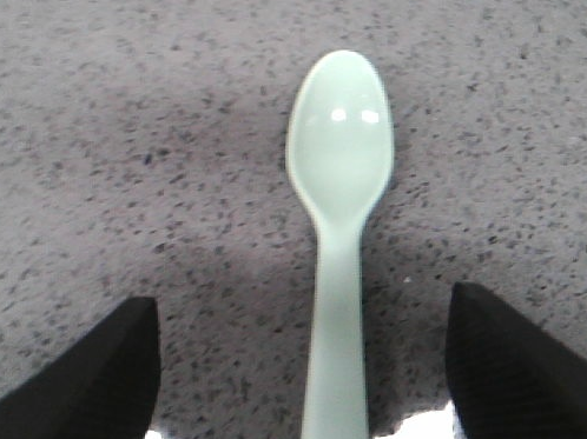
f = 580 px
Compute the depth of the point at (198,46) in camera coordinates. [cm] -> ~18.3 cm
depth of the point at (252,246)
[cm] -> ~17.5 cm
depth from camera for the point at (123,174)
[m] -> ~0.177 m
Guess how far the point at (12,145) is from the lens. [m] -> ~0.178 m
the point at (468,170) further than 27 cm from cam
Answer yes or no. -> no
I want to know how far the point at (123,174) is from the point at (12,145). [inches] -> ~1.4 in
